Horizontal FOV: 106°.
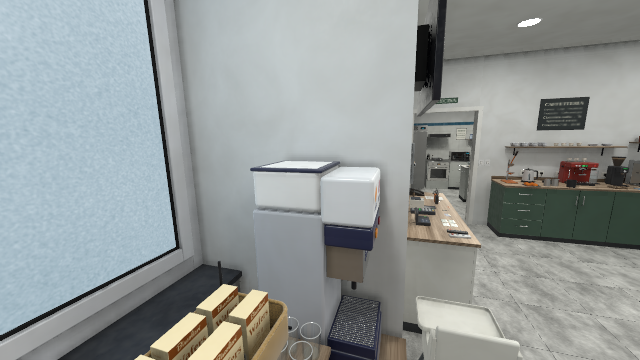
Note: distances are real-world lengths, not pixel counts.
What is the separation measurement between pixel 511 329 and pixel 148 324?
9.174 feet

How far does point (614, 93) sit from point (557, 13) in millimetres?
2233

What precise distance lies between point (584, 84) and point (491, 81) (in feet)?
4.241

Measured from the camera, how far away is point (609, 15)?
2813mm

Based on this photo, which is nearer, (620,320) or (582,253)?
(620,320)

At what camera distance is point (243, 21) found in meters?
0.988

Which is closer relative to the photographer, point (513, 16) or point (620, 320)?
point (620, 320)

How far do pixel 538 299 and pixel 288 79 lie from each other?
10.976 feet

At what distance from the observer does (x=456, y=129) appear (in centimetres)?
784.5

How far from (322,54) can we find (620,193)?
16.627 ft

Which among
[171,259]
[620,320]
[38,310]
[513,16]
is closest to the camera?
[38,310]

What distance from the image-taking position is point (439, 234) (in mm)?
2056

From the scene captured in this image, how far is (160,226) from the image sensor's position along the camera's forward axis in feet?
3.458

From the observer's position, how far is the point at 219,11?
101.3 centimetres

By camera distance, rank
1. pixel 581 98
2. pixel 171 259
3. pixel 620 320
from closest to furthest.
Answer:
1. pixel 171 259
2. pixel 620 320
3. pixel 581 98

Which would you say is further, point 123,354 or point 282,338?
point 123,354

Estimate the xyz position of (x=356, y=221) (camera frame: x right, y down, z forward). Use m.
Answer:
(0.106, 0.121, 0.706)

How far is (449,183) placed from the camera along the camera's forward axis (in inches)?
300.00

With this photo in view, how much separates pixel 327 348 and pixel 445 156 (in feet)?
27.866

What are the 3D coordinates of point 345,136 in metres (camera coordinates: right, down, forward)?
(0.099, -0.169, 0.944)

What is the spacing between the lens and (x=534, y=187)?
3782 mm

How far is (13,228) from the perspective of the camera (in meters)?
0.649

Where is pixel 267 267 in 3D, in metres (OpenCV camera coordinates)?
(-0.180, 0.300, 0.834)
